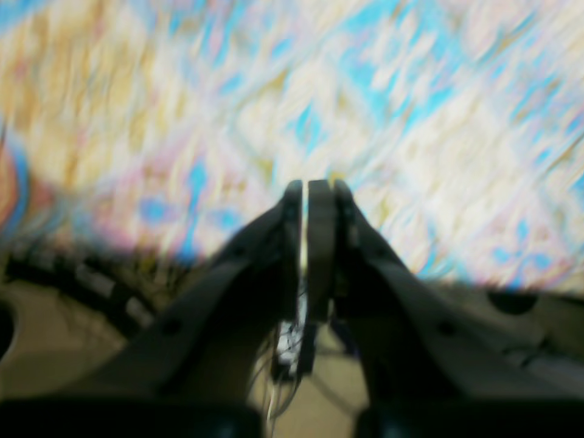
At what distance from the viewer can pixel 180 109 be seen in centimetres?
19.8

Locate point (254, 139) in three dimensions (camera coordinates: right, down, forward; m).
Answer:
(-0.022, -0.049, 0.206)

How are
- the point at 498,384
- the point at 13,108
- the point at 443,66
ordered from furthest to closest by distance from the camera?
the point at 443,66
the point at 13,108
the point at 498,384

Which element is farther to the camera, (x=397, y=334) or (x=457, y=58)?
(x=457, y=58)

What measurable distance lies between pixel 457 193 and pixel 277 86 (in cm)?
14.8

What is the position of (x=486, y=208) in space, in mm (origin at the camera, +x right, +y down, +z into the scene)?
(148, -8, 241)

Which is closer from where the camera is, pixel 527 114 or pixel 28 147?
pixel 28 147

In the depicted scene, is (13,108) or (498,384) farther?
(13,108)

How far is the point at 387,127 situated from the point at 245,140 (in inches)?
3.84

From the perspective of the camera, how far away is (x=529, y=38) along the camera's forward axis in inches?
9.70

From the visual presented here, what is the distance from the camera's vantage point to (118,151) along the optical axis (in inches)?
7.55

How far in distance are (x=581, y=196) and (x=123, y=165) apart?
0.346m

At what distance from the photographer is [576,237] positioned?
26.1 cm

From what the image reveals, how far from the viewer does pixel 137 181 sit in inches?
7.63

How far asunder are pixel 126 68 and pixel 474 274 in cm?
26.6

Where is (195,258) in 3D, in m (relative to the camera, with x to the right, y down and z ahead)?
(-0.057, 0.024, 0.201)

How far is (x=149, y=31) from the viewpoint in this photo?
19.4 centimetres

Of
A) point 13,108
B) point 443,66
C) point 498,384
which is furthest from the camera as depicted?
point 443,66

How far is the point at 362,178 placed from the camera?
22.0 cm

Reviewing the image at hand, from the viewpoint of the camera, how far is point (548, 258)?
25.5 centimetres

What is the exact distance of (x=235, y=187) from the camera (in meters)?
0.204

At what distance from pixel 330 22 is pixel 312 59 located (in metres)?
0.029

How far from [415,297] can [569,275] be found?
0.932 feet
